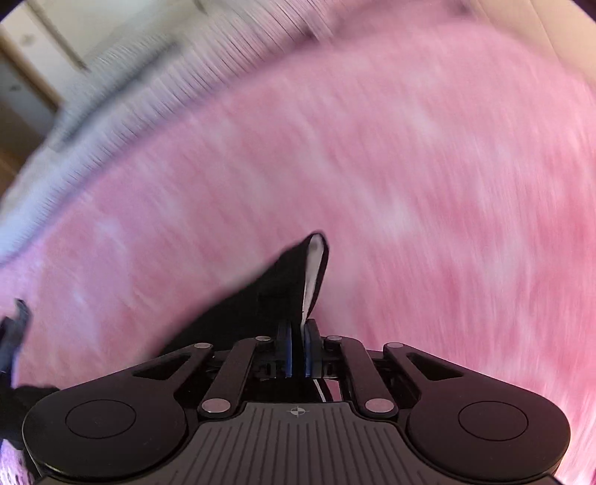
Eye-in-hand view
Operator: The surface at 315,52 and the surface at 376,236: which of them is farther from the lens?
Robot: surface at 315,52
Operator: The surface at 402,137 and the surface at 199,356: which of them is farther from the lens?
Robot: surface at 402,137
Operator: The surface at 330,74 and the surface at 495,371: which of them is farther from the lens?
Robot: surface at 330,74
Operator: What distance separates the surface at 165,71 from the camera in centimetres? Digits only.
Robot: 43.5
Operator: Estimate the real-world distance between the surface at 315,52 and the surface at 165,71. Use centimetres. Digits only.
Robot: 31.1
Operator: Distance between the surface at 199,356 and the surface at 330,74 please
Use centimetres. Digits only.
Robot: 48.4
